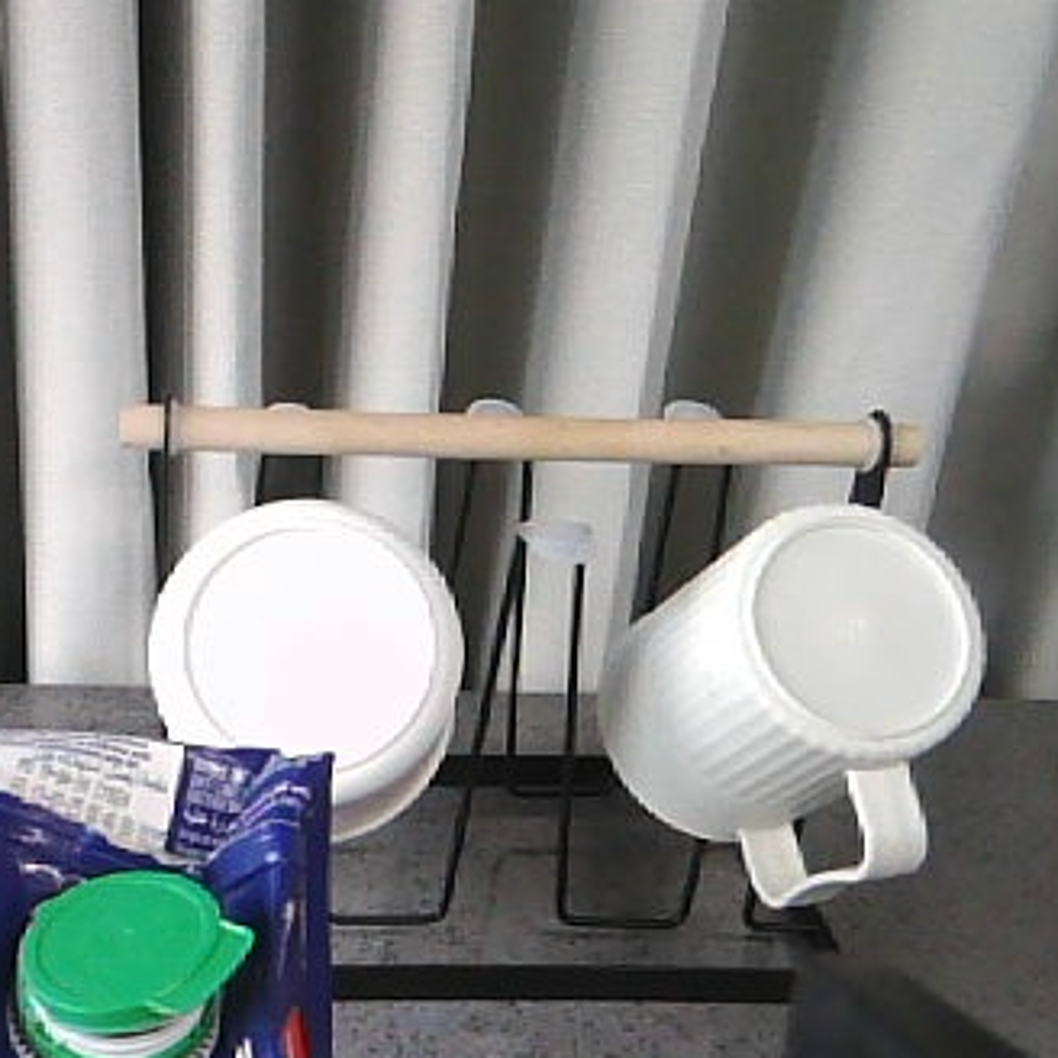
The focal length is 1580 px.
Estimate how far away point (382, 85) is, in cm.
55.3
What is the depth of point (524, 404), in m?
0.633
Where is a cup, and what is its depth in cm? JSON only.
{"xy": [785, 685], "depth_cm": 42.3}
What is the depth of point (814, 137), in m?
0.616
